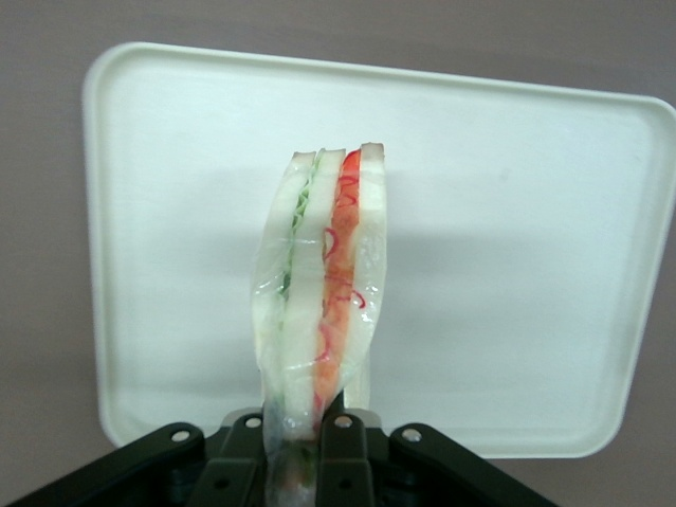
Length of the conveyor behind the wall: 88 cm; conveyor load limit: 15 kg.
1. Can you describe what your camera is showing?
A black gripper holds a clear-wrapped sandwich over a white tray that rests on a plain grey-brown surface.
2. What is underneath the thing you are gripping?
A white tray with rounded corners is underneath it.
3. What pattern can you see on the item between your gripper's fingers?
It has lengthwise stripes of white, green and orange-red, with thin red squiggles over the orange-red one.
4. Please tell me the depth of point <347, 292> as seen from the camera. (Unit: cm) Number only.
13.2
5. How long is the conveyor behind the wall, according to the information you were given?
The conveyor behind the wall is 88 cm long.
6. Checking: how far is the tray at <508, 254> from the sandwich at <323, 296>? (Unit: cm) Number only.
19.9
